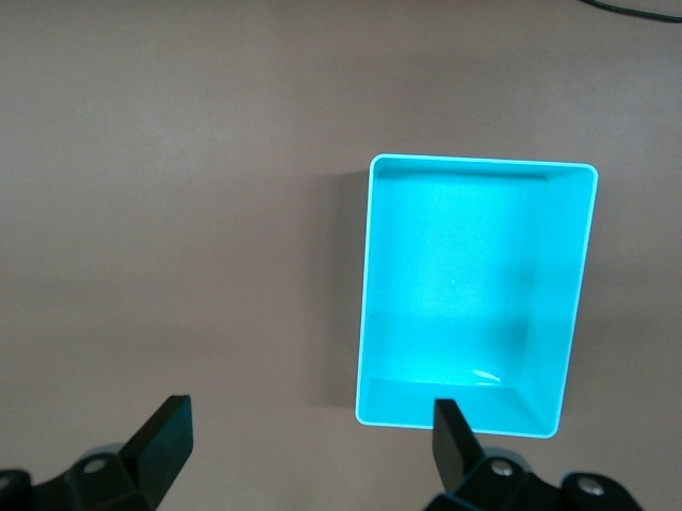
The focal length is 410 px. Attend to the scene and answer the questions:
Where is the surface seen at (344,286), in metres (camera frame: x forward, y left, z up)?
(0.568, -0.001, -0.041)

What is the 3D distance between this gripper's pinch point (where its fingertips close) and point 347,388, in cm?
45.0

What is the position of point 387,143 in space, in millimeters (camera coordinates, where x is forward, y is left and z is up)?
(531, -56, 147)

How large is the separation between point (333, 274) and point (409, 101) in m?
0.24

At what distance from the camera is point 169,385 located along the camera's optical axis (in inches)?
24.11

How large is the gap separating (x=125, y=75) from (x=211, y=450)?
551mm

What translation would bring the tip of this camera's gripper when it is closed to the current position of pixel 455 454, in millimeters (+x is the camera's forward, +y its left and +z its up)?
(-45, -43, 3)

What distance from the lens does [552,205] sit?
1.700 feet

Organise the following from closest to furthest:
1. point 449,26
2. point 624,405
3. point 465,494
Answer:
point 465,494
point 449,26
point 624,405

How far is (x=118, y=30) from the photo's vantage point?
0.53 metres

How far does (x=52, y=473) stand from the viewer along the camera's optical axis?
65.3cm

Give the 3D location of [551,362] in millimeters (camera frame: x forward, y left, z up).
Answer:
(498, -253, -128)

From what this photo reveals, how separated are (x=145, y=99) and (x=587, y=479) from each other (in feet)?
1.99

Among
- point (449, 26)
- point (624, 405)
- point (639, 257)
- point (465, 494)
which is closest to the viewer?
point (465, 494)

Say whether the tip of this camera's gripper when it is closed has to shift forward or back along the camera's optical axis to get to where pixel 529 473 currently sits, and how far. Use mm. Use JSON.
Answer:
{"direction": "back", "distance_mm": 60}

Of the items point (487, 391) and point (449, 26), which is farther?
point (487, 391)

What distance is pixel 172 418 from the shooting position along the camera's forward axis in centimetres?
13.2

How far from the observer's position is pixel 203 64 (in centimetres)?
52.7

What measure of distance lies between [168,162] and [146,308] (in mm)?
211

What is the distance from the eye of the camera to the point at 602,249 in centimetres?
53.8

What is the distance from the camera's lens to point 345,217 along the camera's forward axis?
0.55 meters

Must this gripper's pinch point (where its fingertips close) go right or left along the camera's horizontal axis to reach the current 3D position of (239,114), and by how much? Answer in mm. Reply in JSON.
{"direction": "left", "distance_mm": 125}

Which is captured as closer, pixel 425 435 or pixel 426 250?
pixel 426 250

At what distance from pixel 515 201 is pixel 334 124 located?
0.26 m

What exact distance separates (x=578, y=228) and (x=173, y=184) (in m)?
0.51

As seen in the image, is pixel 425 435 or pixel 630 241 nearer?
pixel 630 241

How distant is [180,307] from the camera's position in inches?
23.19
